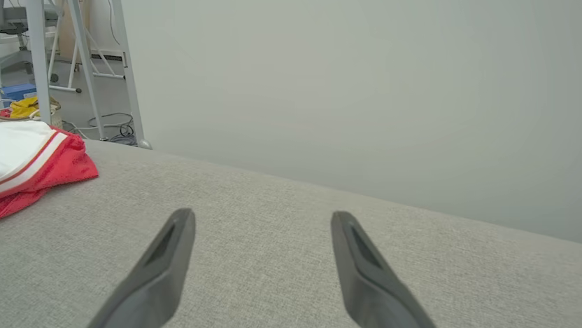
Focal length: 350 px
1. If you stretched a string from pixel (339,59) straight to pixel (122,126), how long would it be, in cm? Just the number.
133.7
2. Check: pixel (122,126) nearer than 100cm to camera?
no
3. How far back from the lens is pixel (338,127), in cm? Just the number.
62.7
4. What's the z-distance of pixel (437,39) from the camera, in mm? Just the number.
521
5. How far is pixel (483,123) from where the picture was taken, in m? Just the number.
0.541
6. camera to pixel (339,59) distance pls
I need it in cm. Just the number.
58.0
